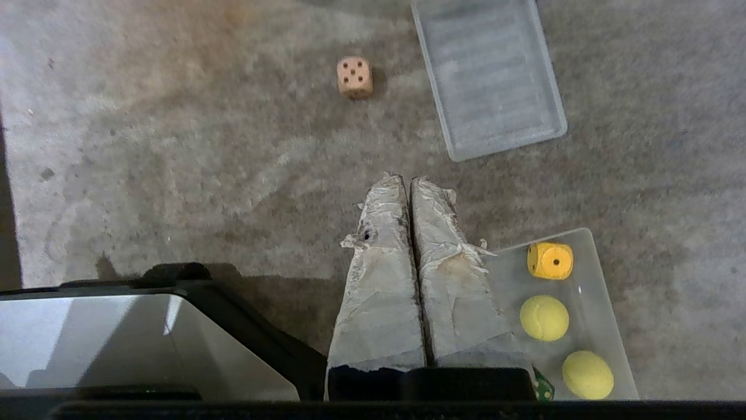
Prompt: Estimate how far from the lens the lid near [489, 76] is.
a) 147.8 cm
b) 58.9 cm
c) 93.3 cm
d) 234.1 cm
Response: b)

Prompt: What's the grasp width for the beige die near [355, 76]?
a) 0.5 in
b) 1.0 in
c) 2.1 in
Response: c)

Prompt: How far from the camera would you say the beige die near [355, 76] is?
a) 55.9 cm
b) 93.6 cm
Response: a)

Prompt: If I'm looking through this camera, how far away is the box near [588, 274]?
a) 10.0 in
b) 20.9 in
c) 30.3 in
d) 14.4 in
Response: b)

